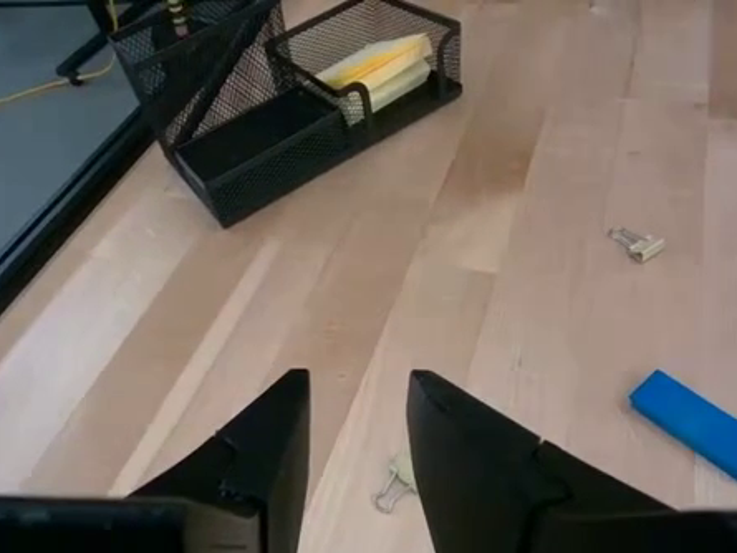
left/right + up/down from the tool axis to the blue eraser
Answer: 15.2 centimeters to the right and 6.5 centimeters down
Please tell me the depth of the blue eraser as seen from the camera.
Answer: 21.5 centimeters
